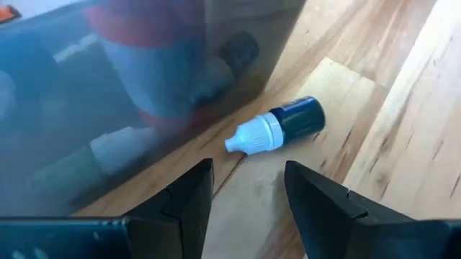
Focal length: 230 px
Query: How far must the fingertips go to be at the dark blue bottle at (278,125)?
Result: 1.0 inches
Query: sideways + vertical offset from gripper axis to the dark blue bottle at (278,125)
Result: right: 0.4 inches and up: 0.8 inches
